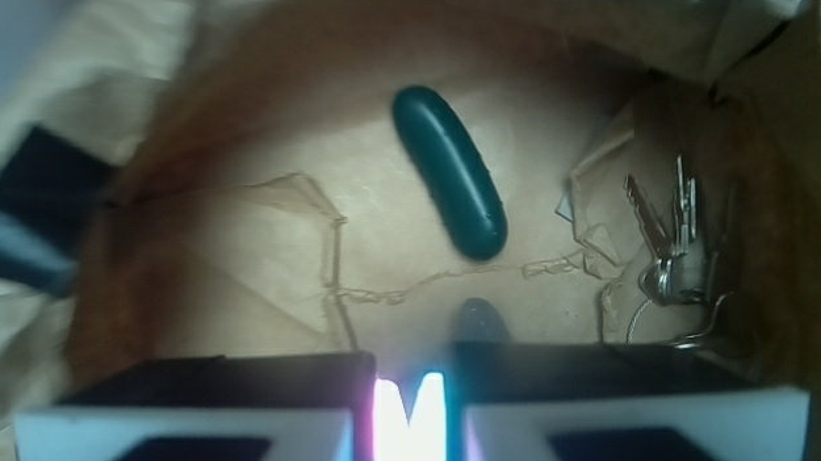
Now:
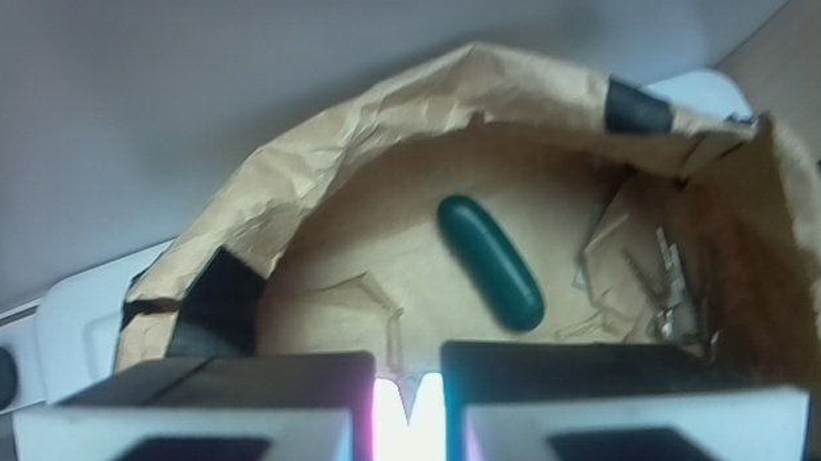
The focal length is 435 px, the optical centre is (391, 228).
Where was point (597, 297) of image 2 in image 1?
[581, 231]
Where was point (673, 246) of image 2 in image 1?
[691, 181]
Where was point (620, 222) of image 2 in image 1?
[623, 141]
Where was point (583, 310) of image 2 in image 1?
[563, 245]
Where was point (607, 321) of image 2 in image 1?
[590, 261]
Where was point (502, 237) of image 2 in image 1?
[467, 143]
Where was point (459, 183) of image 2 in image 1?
[425, 72]
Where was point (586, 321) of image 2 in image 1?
[564, 257]
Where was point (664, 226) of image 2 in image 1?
[684, 154]
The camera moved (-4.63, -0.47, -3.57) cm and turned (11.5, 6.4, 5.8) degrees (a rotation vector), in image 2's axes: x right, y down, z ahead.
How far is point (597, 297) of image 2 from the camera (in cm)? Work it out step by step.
Same point in image 1: (581, 231)
Lens distortion: small
Without the rotation = (581, 231) rotated by (-11.5, -6.4, -5.8) degrees = (532, 301)
Shift in x = 532 - 597 = -65 px
Pixels from centre = 532 - 391 = 141 px
Depth = (focal length * move right - pixels from centre * move ahead) / shift = (435 * (-4.63) - 141 * (-3.57)) / (-65) = (-2014.05 - (-503.37)) / (-65) = -1510.68 / (-65) = 23.2 cm
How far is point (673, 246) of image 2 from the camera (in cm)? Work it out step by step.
Same point in image 1: (691, 181)
Lens distortion: too large to triangulate
Depth ≈ 23.1 cm
